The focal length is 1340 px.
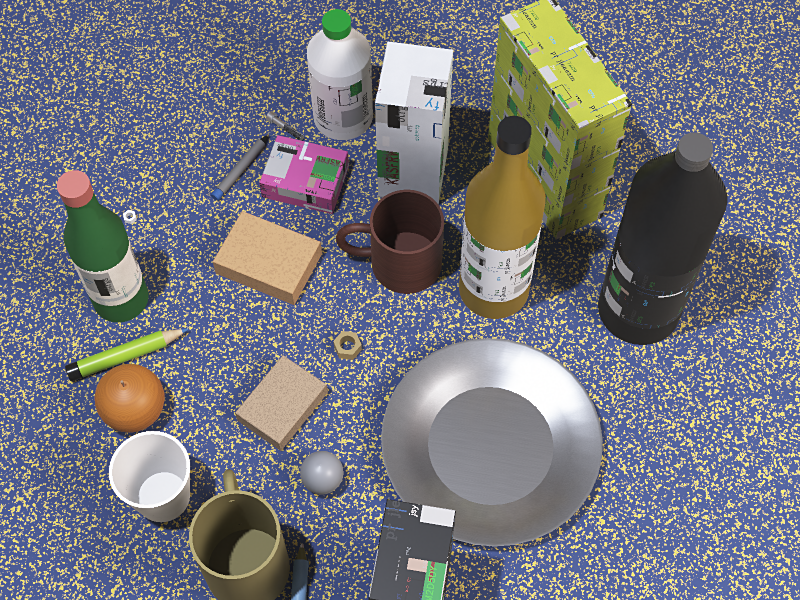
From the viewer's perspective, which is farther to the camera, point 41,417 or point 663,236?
point 41,417

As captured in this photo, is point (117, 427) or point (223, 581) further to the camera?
point (117, 427)

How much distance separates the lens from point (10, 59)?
5.192 ft

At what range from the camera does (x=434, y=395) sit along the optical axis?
1.379 metres

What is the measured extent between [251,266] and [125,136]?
24.3 cm

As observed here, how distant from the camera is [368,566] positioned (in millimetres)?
1307

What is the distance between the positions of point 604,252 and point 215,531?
516 millimetres

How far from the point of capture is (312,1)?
162.0cm

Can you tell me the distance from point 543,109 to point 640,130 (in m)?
0.238

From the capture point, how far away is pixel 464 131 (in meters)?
1.535

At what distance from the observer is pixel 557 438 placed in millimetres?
1360

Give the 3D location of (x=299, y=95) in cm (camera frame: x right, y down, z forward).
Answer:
(-11.7, -23.8, 155.8)

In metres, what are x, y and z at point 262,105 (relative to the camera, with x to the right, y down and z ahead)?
(-0.159, -0.225, 1.552)

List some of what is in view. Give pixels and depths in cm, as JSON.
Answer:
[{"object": "bottle", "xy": [340, 78], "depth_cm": 142.5}, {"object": "box", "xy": [267, 257], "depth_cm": 142.9}]

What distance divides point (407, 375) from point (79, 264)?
34.6 centimetres

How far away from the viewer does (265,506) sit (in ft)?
4.012

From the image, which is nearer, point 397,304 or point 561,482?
point 561,482

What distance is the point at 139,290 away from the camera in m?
1.402
